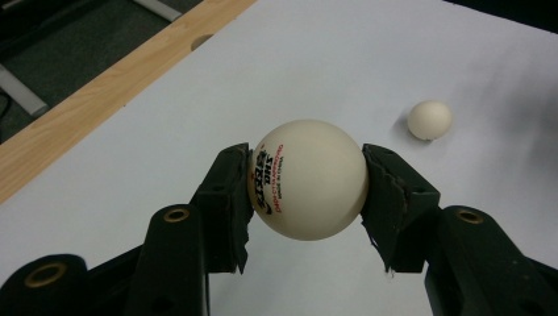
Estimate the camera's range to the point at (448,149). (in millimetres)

290

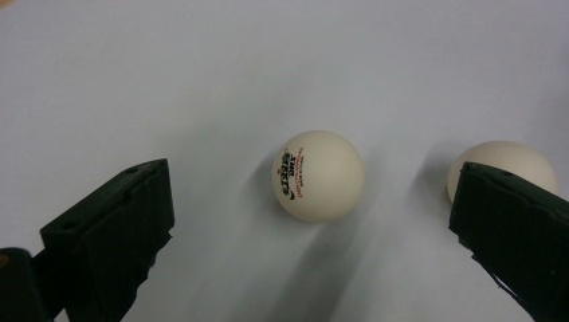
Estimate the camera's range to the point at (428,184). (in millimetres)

150

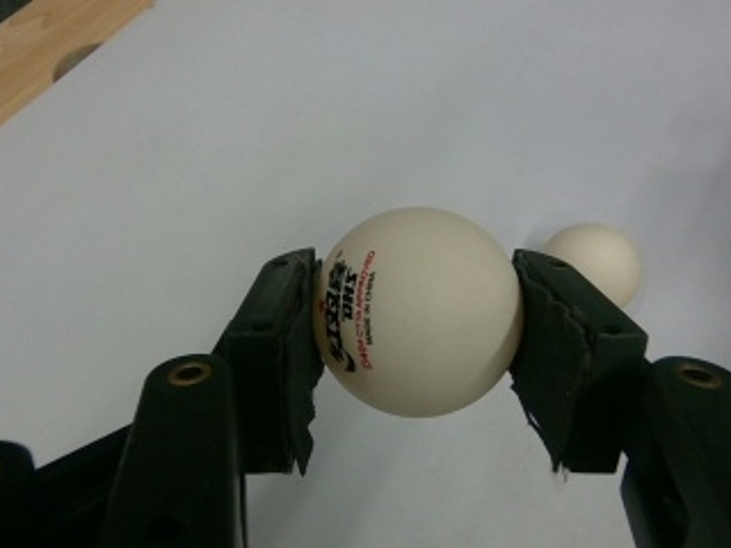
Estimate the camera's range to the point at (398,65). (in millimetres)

285

